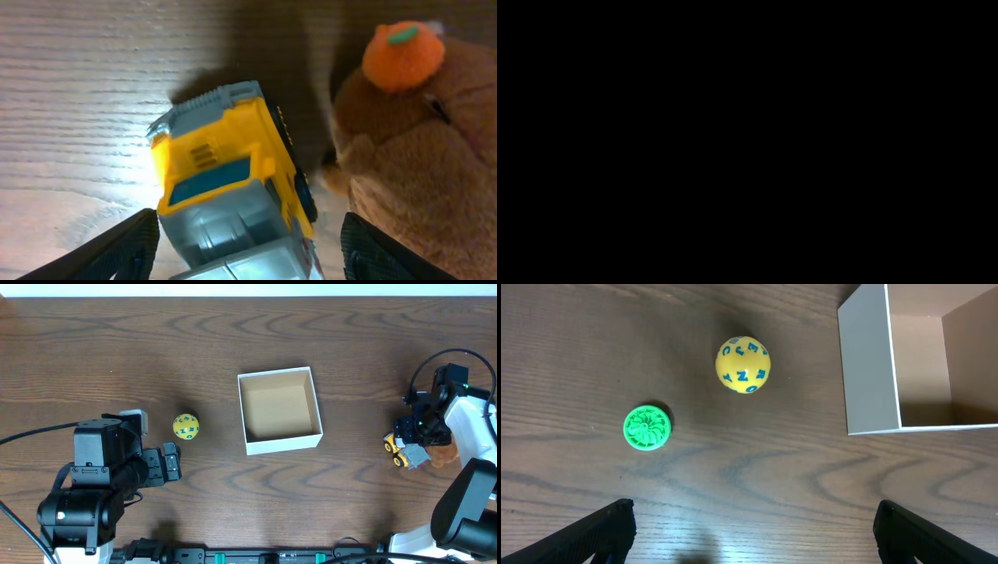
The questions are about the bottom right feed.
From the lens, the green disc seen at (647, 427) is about 285 mm away.
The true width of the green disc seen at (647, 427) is 53 mm.
